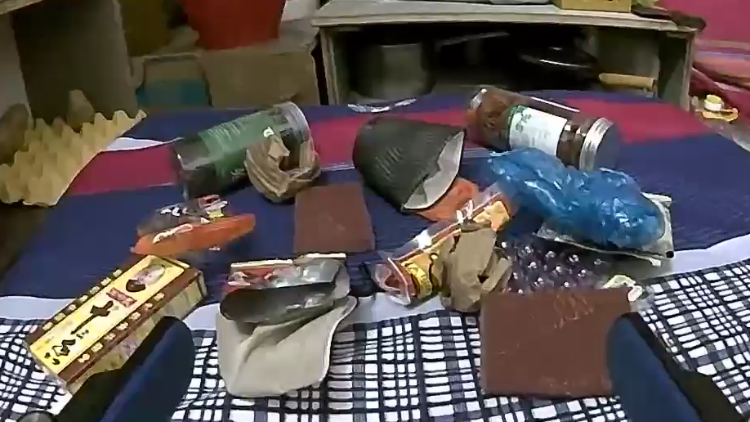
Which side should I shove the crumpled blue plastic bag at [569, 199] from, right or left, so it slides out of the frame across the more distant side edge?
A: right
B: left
A
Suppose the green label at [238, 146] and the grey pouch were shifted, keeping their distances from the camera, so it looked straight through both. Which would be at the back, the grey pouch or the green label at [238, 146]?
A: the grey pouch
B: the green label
B
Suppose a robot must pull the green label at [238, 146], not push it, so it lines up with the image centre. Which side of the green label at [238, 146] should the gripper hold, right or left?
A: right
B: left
A
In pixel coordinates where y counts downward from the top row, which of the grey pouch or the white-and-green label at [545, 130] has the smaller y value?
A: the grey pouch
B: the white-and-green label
B
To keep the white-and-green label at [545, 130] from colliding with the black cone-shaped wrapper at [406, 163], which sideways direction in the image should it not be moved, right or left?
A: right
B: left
B
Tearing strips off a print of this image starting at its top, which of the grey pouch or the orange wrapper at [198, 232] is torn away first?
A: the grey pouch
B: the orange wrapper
B
